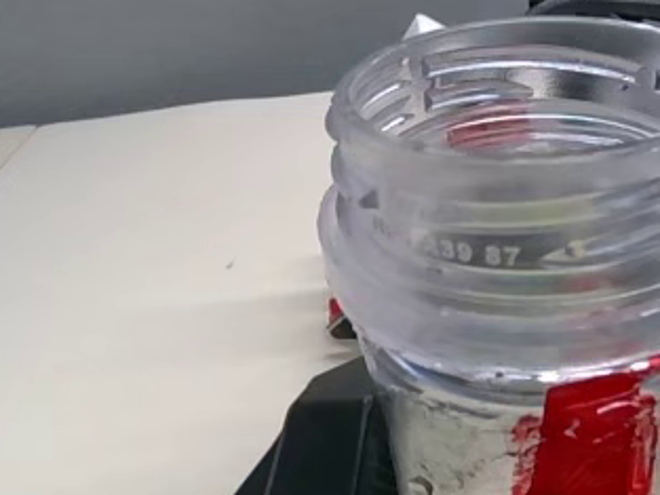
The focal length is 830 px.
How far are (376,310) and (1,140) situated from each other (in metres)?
0.648

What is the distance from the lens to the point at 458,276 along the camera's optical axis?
0.064m

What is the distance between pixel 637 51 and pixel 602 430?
3.6 centimetres

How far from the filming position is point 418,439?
0.074 m

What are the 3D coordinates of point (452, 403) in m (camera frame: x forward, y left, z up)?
(0.070, -0.010, -0.013)

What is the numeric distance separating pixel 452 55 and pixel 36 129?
25.14 inches

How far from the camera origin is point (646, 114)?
0.076 meters

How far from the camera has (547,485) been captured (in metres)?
0.070

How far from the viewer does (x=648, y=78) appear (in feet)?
0.248

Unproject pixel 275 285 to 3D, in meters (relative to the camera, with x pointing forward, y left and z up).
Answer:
(0.417, 0.026, -0.018)

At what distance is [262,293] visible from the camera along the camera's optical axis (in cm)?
41.1

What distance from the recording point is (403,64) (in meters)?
0.080

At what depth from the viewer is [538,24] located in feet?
0.261

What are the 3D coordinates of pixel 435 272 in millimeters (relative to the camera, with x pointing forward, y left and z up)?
(65, -8, -2)

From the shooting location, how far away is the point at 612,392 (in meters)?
0.066
